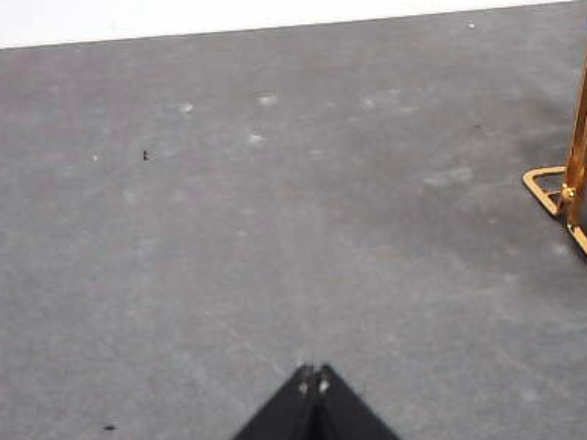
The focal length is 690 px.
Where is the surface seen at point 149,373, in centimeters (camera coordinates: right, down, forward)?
(-6.1, 6.5, 29.5)

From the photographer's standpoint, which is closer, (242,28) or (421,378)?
(421,378)

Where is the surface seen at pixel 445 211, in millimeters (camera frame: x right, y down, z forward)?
(87, -5, 396)

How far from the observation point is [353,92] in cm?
55.7

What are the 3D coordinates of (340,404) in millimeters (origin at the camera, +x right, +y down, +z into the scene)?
(8, 30, 111)

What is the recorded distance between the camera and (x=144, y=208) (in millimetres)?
415

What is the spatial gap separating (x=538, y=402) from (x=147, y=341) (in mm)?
169

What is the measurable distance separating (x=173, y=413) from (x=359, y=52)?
443 millimetres

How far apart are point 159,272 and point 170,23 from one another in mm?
412

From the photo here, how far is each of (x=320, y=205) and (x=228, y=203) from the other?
55 millimetres

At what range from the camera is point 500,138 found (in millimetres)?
474

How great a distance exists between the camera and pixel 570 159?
1.226ft

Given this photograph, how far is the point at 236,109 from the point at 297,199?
0.494 ft

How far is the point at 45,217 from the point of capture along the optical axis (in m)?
0.411

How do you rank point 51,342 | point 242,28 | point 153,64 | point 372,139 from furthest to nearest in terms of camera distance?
point 242,28 → point 153,64 → point 372,139 → point 51,342

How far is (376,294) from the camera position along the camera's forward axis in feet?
1.095

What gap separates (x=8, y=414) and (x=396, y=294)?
17.7 cm

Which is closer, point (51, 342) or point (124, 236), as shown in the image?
point (51, 342)

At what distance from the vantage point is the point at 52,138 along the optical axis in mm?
505

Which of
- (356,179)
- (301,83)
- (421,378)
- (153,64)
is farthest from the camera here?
(153,64)

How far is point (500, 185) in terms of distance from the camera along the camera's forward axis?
419mm

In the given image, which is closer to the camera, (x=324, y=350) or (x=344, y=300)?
(x=324, y=350)

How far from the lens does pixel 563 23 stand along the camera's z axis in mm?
674
